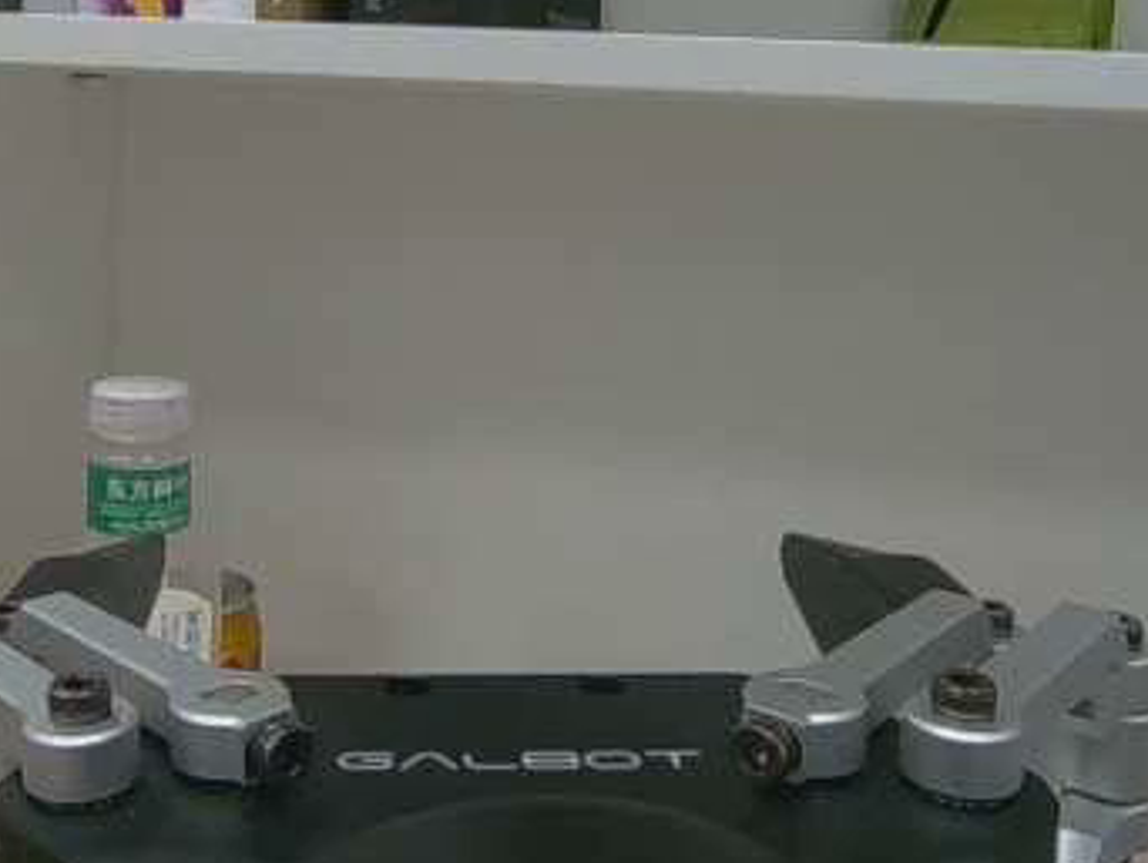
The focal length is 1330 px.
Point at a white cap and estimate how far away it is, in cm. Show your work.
Pixel: (129, 407)
Endpoints: (88, 409), (189, 409)
Size in the image = 189 - 88 = 101 px
Physical size ~ 3.8 cm
Distance from the camera = focal length * physical size / size in the image = 1330 * 3.8 / 101 = 50.0 cm
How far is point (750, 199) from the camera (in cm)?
66.3
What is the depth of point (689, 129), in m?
0.664
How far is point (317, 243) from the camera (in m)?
0.707
